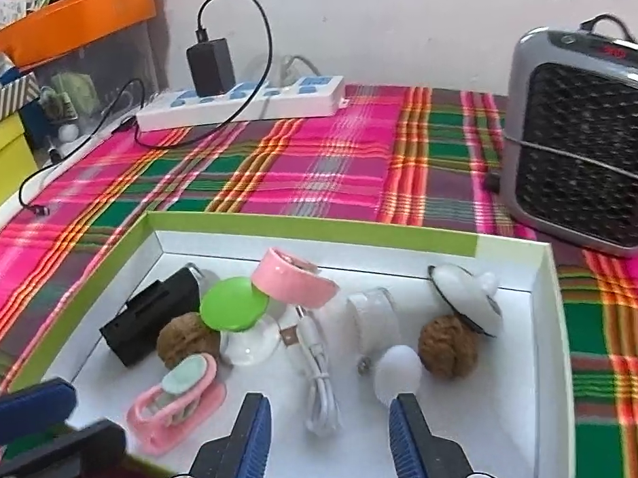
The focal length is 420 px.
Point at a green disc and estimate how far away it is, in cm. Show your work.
Pixel: (231, 304)
Endpoints: (212, 329), (252, 284)
Size in the image = √((252 - 212)² + (329 - 284)²) = 60 px
Real size ≈ 2.8 cm
Distance = focal length × real size / size in the image = 420 × 2.8 / 60 = 19.6 cm
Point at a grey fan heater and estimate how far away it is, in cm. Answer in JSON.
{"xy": [594, 144], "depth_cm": 18.4}
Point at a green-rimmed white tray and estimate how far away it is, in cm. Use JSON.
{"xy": [554, 321], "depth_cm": 16.2}
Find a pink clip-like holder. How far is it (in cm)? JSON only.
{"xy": [176, 406], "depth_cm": 16.4}
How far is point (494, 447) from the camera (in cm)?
15.6
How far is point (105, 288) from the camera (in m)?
0.22
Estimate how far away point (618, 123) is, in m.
0.17
